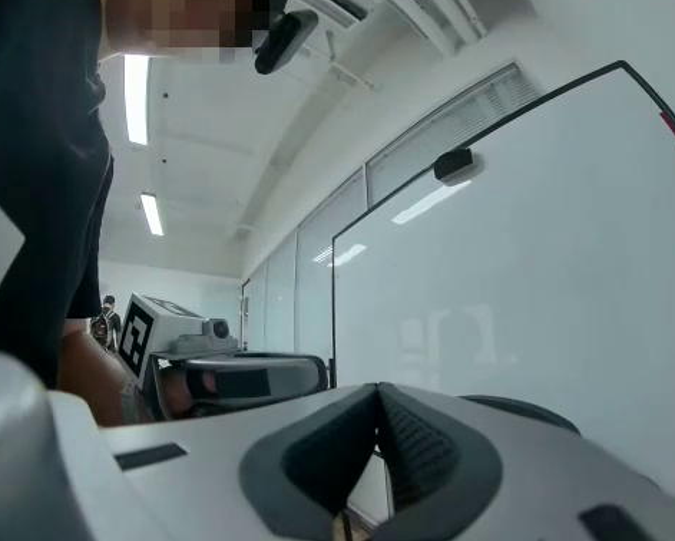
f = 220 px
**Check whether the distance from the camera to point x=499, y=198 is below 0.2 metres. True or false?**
False

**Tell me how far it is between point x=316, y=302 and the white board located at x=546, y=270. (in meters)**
1.577 metres

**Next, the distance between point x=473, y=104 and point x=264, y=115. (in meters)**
2.035 metres

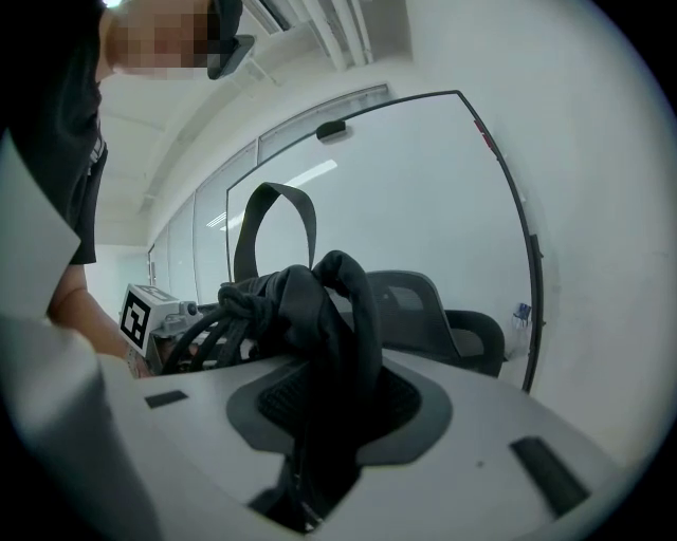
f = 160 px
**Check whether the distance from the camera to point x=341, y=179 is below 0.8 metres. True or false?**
True

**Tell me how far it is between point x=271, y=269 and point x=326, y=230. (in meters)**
0.294 metres

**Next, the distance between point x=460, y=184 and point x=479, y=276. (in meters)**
0.260 metres

